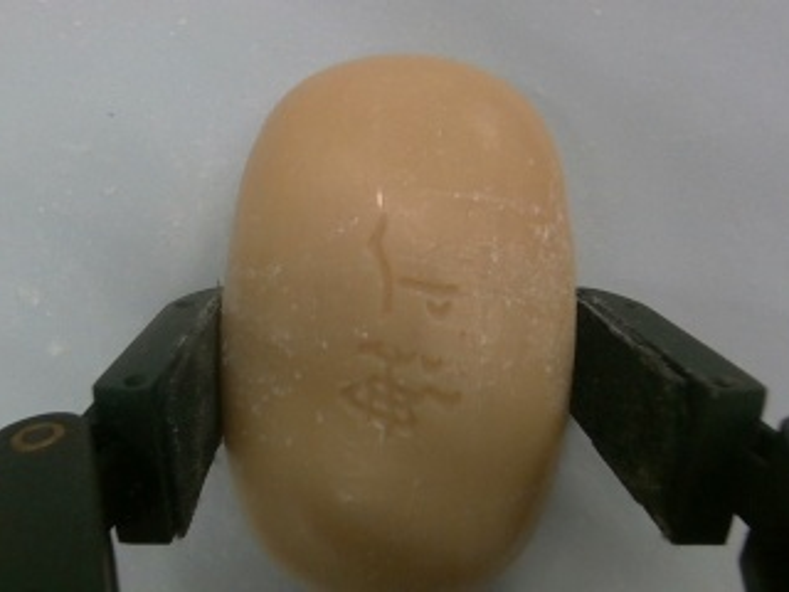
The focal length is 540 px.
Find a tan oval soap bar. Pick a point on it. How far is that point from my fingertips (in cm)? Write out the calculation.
Where the fingertips would meet: at (399, 326), depth ≈ 11.2 cm
Tan oval soap bar: at (398, 289), depth ≈ 7.2 cm
Forward = object depth − fingertip depth = 7.2 − 11.2 = -4.0 cm
Right of the fingertips ≈ -0.3 cm
Down from the fingertips ≈ -0.7 cm
Total distance = √(forward² + right² + down²) = √((-4.0)² + (-0.3)² + (-0.7)²) = 4.1 cm
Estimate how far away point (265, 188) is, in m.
0.079
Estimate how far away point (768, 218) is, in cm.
10.5
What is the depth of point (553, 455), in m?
0.082
